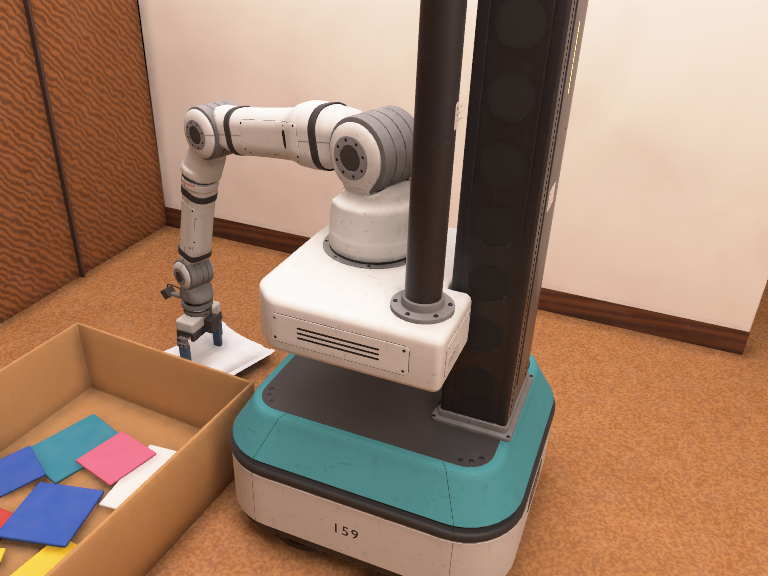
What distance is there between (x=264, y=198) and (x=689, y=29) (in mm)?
1254

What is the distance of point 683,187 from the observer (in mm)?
1684

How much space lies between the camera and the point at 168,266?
2128 mm

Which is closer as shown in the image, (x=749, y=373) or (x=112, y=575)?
(x=112, y=575)

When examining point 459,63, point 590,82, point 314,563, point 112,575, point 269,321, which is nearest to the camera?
point 459,63

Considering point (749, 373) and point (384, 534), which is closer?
point (384, 534)

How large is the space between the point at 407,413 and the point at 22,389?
816mm

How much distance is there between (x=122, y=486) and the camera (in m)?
1.329

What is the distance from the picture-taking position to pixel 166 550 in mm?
1215

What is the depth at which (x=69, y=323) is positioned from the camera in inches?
72.35

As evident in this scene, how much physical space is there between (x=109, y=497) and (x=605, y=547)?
2.997 ft

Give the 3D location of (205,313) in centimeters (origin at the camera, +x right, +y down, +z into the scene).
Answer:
(-40.3, 5.8, 158.1)

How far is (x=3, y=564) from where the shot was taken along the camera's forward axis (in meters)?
1.179

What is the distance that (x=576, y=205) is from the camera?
5.920 feet

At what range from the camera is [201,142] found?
126.9 cm

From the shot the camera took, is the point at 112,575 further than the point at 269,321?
Yes

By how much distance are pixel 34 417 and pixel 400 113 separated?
40.00 inches

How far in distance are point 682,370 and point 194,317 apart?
1189mm

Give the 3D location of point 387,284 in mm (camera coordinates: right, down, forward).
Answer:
(5, -5, 1023)

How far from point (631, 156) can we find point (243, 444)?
45.13 inches

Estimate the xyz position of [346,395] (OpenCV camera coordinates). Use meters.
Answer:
(-0.063, 0.182, 1.185)

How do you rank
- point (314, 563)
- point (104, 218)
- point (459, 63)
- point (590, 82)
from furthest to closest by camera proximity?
point (104, 218), point (590, 82), point (314, 563), point (459, 63)

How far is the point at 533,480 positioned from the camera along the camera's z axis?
1146 mm
